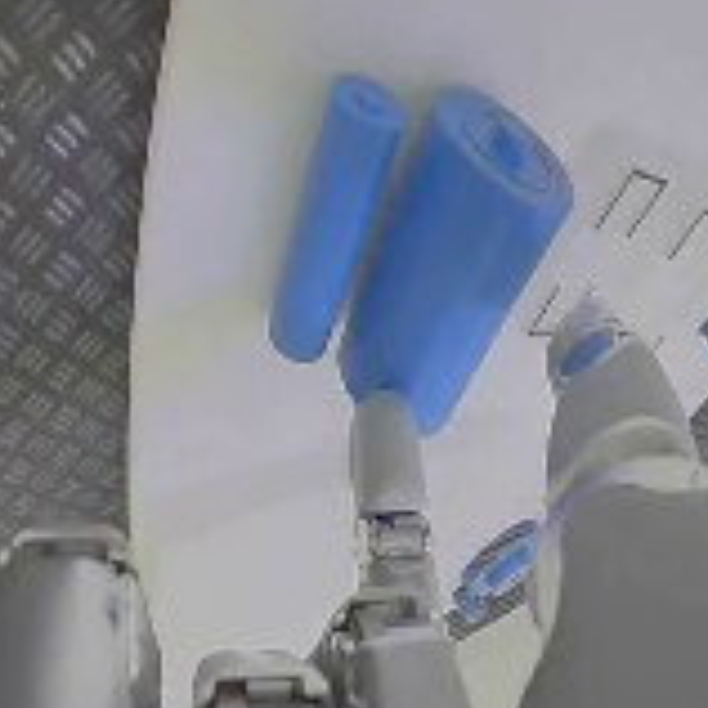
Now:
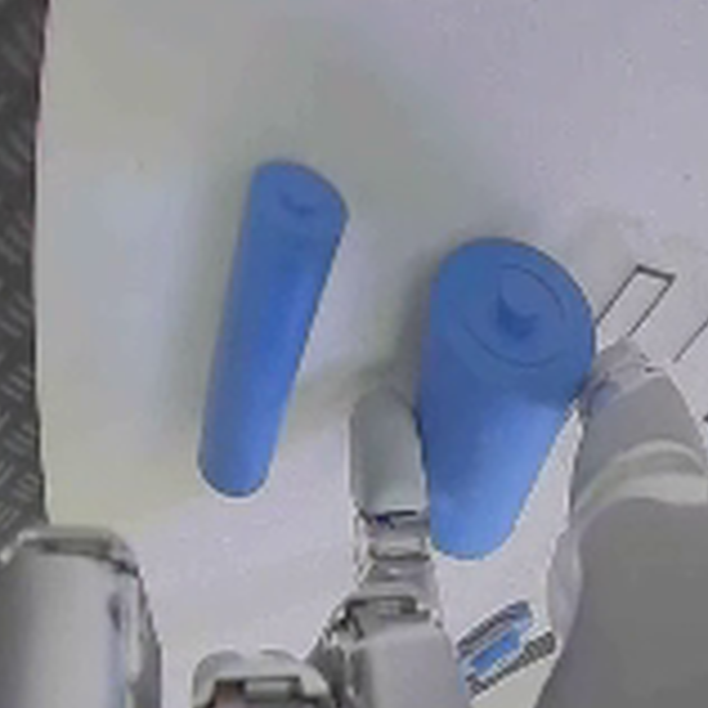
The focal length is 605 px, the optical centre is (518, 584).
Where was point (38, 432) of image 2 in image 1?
[129, 308]
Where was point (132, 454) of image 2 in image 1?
[208, 330]
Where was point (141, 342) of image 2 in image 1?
[227, 225]
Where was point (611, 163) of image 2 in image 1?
[609, 84]
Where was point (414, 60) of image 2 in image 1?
out of view
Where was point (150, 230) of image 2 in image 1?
[243, 129]
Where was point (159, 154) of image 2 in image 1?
[256, 66]
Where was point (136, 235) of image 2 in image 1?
[232, 132]
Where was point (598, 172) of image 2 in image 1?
[598, 92]
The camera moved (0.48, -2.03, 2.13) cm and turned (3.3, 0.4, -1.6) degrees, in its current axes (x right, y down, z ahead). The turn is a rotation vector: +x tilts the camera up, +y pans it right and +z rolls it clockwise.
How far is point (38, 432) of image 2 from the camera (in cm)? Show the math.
Same point in image 1: (129, 308)
Lens distortion: too large to triangulate
Depth by eye: about 8.5 cm
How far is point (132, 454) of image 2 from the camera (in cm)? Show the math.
Same point in image 1: (208, 330)
Lens distortion: too large to triangulate
Depth by eye: about 9.9 cm
